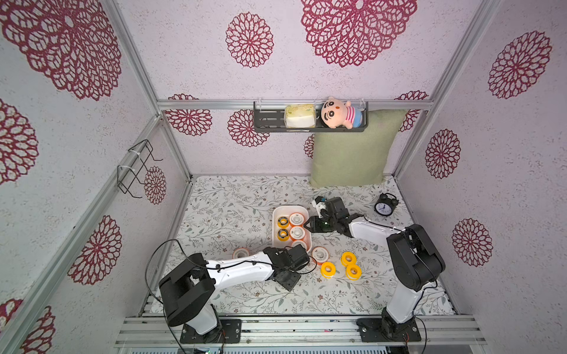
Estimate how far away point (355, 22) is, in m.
0.751
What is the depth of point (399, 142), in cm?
114.2
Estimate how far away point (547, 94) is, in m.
0.565
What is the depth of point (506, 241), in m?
0.670
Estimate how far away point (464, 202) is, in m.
0.823
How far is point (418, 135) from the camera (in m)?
1.056
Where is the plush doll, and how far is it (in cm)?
(335, 113), 85.9 cm
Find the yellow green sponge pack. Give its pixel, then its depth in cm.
(296, 116), 92.3 cm
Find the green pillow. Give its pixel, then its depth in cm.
(340, 158), 103.2 cm
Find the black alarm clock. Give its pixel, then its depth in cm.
(386, 203), 101.8 cm
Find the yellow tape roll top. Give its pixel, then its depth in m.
(348, 258), 0.917 m
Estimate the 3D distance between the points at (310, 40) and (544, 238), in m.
0.915
